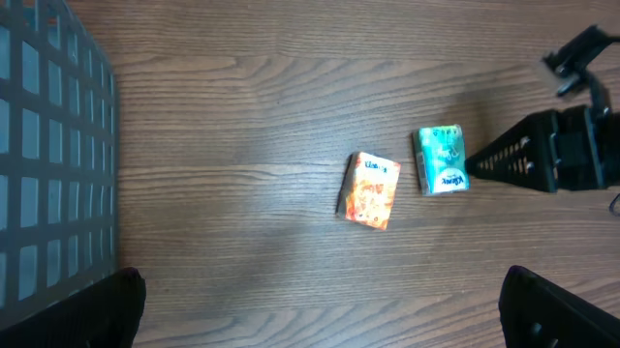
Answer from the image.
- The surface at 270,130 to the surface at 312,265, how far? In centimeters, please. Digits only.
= 15.6
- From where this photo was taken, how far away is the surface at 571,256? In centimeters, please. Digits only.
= 39.7
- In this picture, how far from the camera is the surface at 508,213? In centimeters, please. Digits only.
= 38.8
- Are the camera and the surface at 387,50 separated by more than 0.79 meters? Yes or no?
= No
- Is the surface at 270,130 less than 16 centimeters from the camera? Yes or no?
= No
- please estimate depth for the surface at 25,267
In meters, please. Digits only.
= 0.167
